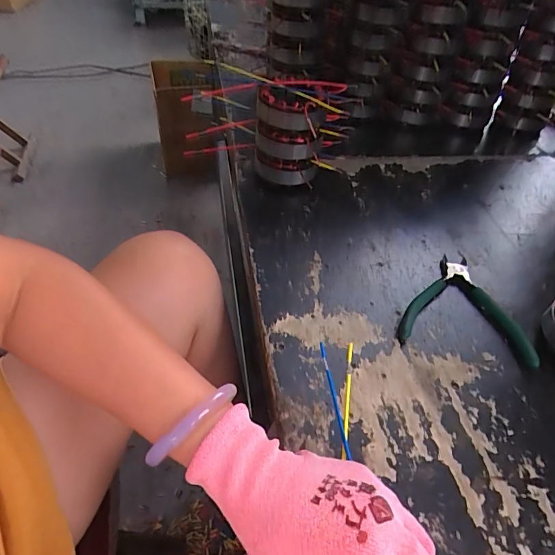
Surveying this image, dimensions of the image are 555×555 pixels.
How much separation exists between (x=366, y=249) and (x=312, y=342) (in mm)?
158

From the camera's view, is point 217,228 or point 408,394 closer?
point 408,394

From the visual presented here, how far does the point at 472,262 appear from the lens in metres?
0.504

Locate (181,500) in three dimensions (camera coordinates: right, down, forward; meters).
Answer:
(-0.185, 0.430, 0.809)

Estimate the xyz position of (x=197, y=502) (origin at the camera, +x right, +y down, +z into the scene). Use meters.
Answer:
(-0.155, 0.433, 0.808)

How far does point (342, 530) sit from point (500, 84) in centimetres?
72.5

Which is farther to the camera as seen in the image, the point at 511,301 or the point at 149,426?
the point at 511,301

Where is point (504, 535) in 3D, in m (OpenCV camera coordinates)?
(0.163, 0.186, 0.301)

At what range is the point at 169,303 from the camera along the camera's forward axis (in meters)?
0.440

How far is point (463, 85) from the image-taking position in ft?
2.195

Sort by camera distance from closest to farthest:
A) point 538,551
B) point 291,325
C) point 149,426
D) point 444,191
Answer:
point 149,426
point 538,551
point 291,325
point 444,191

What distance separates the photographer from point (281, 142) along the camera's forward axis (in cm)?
53.2

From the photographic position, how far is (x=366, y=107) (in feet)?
2.376

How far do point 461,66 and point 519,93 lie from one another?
5.18 inches

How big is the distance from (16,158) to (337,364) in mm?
1622

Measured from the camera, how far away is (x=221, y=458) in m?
0.237

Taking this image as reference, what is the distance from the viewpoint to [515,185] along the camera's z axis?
2.039 ft

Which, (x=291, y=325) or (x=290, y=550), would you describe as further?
(x=291, y=325)

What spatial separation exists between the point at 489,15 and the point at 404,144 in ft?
0.689

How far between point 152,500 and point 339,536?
729 millimetres

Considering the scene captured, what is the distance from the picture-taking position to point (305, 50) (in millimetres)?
656

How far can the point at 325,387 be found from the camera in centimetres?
37.0

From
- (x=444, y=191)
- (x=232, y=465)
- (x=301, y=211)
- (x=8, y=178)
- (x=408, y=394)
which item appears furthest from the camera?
(x=8, y=178)
